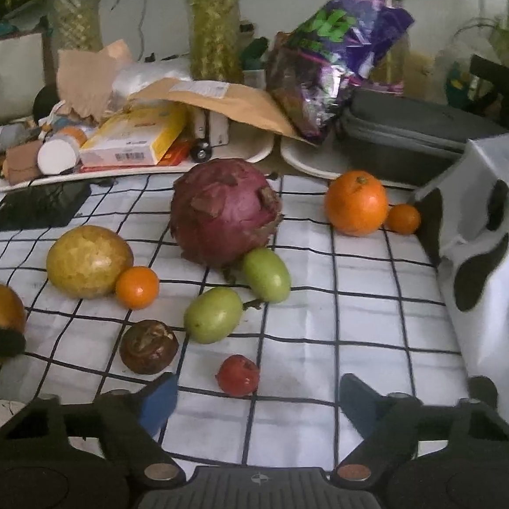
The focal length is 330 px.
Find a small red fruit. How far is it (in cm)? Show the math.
Position in the image: (237, 376)
Edge pixels: (220, 366), (257, 388)
Span in pixels = √((257 - 220)² + (388 - 366)²) = 43 px
Actual span ≈ 2.3 cm
Depth = focal length · actual span / span in pixels = 330 · 2.3 / 43 = 17.7 cm
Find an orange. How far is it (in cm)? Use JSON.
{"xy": [356, 198], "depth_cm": 22.9}
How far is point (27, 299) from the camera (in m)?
0.23
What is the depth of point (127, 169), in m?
0.31
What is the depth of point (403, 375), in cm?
18.0
